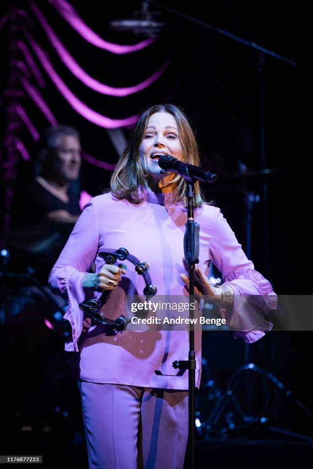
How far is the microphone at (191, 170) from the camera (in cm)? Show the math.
Edge pixels: (158, 160), (215, 181)
Real span across the view ≈ 21.2 cm
Span in the image = sqrt((215 - 158)^2 + (181 - 160)^2) = 61 px
Focal length ≈ 2130 px
Depth = focal length * real span / span in the image = 2130 * 21.2 / 61 = 740.3 cm
